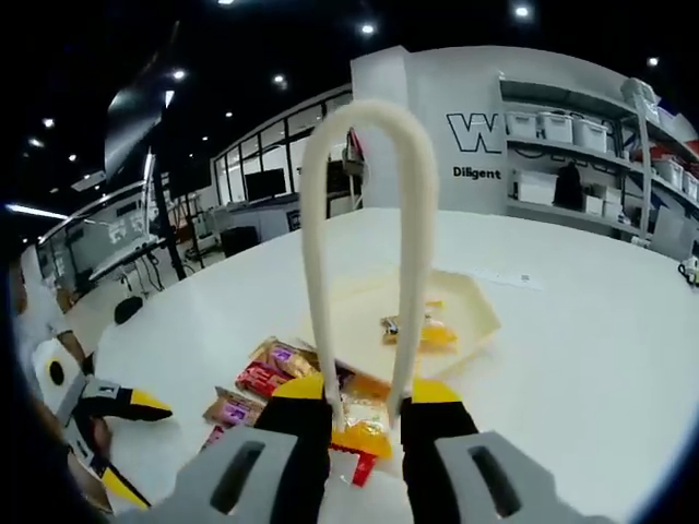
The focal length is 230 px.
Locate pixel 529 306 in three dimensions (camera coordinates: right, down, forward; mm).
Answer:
(234, 45, 261)

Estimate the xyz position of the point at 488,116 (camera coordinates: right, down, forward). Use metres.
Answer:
(1.313, -1.648, 1.712)

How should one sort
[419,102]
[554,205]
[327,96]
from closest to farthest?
[554,205] < [419,102] < [327,96]

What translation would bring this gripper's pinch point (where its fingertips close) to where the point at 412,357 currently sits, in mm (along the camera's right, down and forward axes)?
(4, -29, -60)

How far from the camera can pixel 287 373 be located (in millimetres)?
190

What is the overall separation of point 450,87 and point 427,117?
0.478 meters

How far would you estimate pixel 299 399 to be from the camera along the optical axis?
7.6cm

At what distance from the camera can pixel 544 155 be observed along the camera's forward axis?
155.2cm

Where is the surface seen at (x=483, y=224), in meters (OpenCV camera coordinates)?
(0.408, -0.169, 0.692)

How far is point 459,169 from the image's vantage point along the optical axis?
7.095 feet

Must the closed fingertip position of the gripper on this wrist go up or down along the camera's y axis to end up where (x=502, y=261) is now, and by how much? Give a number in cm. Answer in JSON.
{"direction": "up", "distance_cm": 8.1}

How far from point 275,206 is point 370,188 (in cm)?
110.2

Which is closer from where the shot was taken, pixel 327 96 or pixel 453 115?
pixel 453 115

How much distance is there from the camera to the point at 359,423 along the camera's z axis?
0.446ft

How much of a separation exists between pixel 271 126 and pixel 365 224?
14.442 feet

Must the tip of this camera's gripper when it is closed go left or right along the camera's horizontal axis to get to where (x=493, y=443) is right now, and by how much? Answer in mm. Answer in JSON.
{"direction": "right", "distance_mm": 28}

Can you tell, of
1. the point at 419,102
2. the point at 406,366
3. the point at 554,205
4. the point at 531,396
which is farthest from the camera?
the point at 419,102

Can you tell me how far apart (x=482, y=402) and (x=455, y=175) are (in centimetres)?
254.5

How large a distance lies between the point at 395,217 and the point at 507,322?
678 mm

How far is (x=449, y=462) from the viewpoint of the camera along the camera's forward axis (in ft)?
0.142

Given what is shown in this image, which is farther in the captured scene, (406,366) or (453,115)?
(453,115)

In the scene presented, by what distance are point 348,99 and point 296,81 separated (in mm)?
998

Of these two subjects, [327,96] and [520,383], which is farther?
[327,96]

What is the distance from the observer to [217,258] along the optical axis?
3195 millimetres

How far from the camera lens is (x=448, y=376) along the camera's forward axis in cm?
18.8

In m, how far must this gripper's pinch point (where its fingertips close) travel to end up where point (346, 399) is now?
0.063

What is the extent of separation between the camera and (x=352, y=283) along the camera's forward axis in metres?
0.322
